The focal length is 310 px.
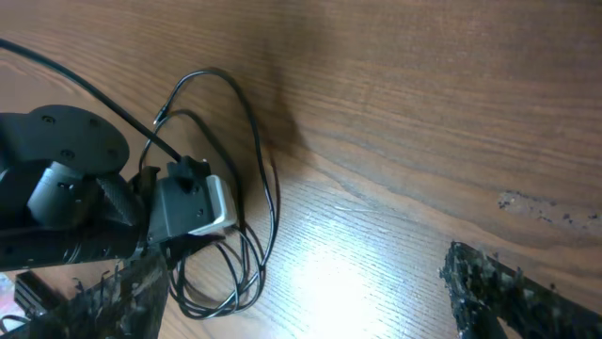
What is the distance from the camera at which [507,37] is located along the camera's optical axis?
236 mm

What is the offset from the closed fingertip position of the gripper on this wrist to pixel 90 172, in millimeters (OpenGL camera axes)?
(-129, 32, -93)

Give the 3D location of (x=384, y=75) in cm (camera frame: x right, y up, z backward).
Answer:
(7.9, 8.4, -27.9)

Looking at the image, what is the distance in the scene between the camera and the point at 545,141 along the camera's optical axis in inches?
9.04

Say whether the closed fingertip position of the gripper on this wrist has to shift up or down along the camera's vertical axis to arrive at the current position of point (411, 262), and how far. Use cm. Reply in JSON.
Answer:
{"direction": "down", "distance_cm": 5.2}

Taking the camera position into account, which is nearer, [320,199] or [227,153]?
[320,199]

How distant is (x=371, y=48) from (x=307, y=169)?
13.3 centimetres

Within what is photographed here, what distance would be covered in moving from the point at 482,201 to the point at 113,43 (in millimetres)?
516

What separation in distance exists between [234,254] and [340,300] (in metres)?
0.138

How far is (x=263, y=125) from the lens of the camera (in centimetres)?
34.1

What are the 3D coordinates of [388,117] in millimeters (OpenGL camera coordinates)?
(83, 47, -280)

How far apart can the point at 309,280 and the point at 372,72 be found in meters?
0.222

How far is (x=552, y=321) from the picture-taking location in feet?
0.194

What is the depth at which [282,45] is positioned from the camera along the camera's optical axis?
32.4 centimetres

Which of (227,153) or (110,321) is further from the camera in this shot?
(227,153)

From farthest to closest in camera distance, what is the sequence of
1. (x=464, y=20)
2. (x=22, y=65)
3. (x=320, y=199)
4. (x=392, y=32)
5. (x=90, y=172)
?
(x=22, y=65) → (x=320, y=199) → (x=392, y=32) → (x=464, y=20) → (x=90, y=172)

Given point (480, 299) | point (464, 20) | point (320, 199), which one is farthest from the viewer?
point (320, 199)

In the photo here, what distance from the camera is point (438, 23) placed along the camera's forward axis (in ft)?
0.842

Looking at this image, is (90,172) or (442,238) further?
(442,238)

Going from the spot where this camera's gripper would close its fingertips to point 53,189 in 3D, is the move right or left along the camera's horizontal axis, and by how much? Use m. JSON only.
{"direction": "left", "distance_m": 0.148}

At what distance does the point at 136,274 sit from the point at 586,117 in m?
0.294

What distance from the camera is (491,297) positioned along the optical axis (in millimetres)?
73

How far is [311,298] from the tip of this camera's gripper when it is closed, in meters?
0.257

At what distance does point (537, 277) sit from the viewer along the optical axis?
23.7 centimetres

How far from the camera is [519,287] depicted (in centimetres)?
7.0

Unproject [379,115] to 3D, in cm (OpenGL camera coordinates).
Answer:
(7.6, 4.9, -28.4)

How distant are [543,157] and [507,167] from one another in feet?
0.079
